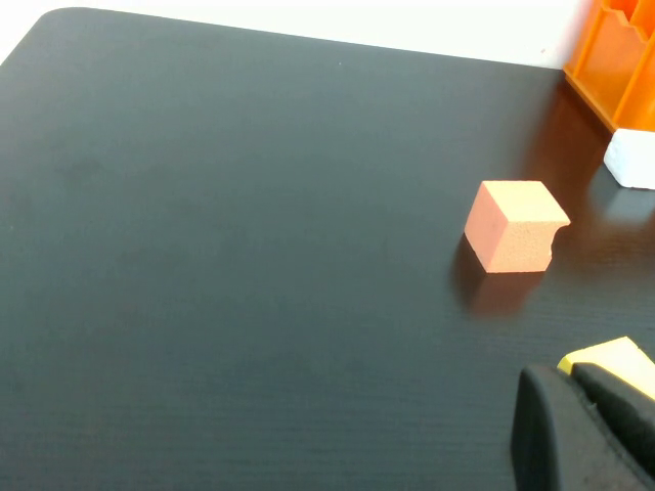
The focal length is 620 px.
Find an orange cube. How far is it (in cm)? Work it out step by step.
Location: (515, 220)
Edge pixels: (465, 227), (560, 227)
Apparent size = 560 - 465 = 95 px
True size ≈ 5.4 cm
Depth = focal length * true size / apparent size = 620 * 5.4 / 95 = 35.2 cm
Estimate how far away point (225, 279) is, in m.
0.313
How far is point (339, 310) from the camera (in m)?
0.307
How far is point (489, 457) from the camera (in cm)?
25.4
